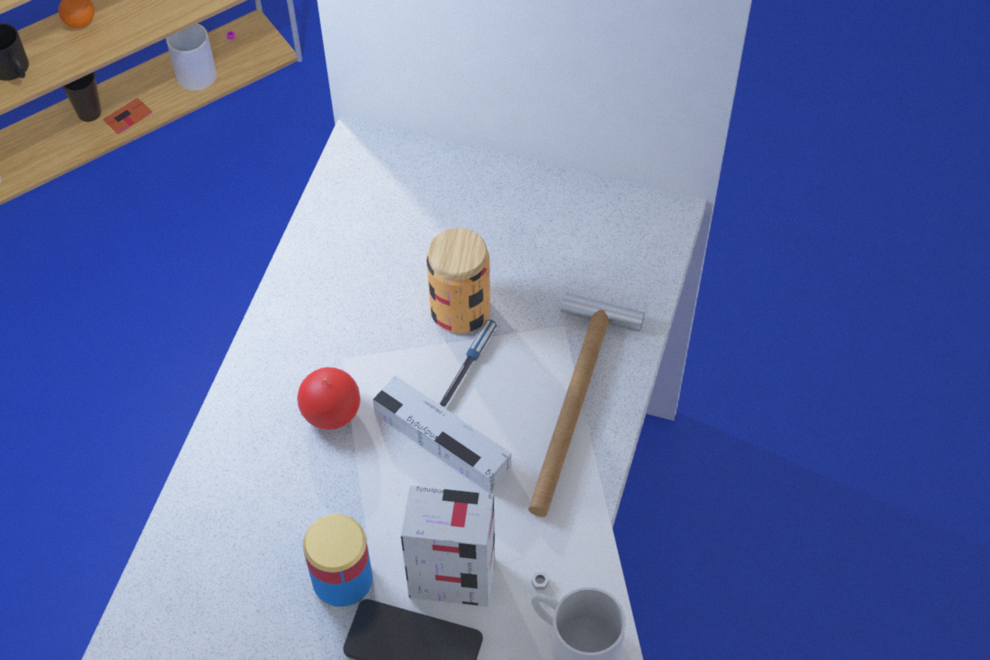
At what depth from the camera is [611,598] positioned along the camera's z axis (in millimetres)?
1763

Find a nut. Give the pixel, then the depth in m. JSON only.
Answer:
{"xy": [540, 576], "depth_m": 1.866}

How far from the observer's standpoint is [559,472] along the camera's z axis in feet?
6.332

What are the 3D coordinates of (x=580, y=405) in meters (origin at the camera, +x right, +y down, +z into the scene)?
(0.110, 0.097, 1.981)

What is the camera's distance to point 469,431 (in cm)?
193.6

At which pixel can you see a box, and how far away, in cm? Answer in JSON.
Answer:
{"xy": [448, 545], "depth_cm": 171.7}

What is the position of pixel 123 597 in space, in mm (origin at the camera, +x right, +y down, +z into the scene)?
(-451, 325, 1861)

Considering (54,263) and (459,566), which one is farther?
(54,263)

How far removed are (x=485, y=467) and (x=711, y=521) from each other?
809mm

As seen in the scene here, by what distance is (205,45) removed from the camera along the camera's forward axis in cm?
305.8

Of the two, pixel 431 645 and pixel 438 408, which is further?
pixel 438 408

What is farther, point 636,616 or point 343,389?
point 636,616

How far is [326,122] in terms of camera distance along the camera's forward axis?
309.7cm

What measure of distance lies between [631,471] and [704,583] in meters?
0.236

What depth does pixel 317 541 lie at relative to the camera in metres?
1.779

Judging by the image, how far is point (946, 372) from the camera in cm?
276.3

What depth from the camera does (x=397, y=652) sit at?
1811 millimetres

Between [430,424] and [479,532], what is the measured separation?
0.260 metres

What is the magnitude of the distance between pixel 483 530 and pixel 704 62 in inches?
26.79
